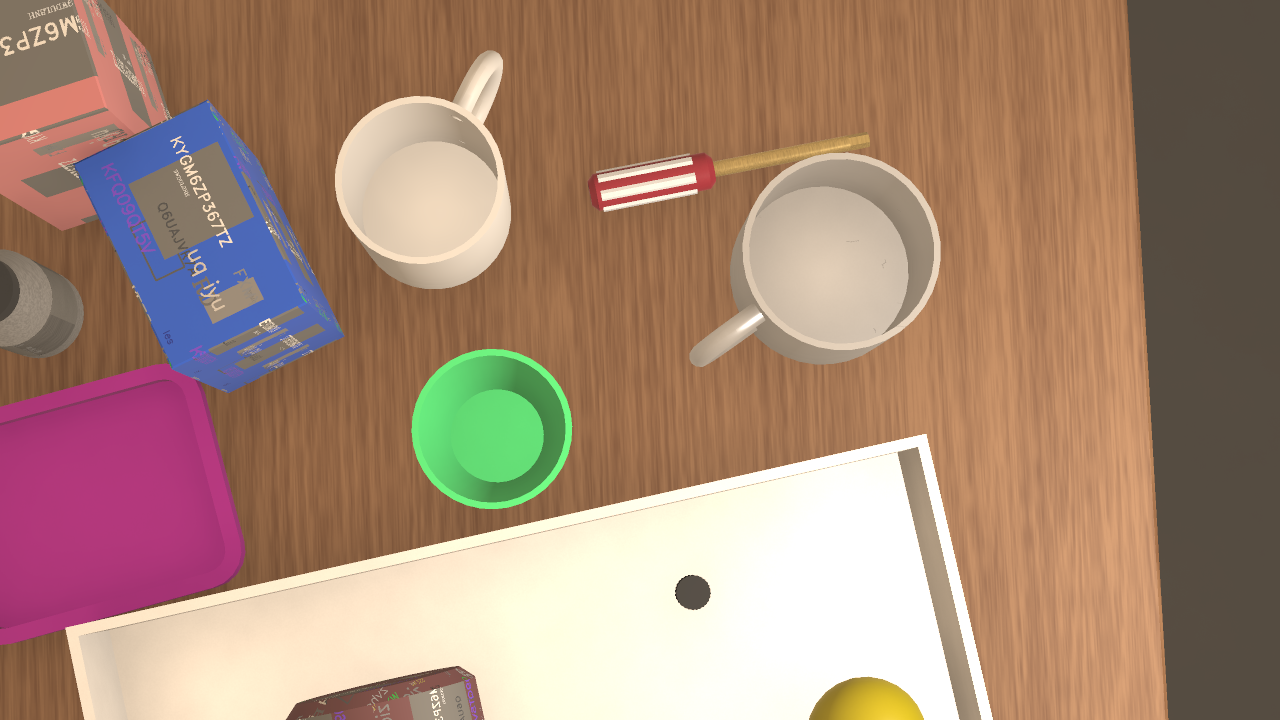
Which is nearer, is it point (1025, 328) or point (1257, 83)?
point (1025, 328)

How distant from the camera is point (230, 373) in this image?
1.107 metres

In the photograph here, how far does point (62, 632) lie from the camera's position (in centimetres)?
116.1

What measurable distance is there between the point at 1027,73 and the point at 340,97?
339 millimetres

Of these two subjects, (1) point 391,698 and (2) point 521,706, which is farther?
(2) point 521,706

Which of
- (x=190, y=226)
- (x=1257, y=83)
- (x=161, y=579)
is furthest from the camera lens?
(x=1257, y=83)

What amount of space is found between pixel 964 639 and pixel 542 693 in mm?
208

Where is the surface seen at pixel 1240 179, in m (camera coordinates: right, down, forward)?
(0.462, -0.139, 1.857)

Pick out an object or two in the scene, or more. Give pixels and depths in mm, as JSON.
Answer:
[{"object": "screwdriver", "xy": [696, 172], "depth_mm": 1167}]

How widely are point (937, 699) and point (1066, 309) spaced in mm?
201

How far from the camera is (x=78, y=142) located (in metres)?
1.002

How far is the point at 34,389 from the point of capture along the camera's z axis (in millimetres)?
1170

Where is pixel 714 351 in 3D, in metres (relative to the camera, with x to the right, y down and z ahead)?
(0.034, -0.004, 1.108)

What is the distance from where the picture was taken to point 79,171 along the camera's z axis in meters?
1.013

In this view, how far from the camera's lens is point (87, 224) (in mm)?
1176

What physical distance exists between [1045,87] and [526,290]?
0.276 meters

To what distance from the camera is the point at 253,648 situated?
116.0 cm

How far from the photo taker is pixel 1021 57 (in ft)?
3.919
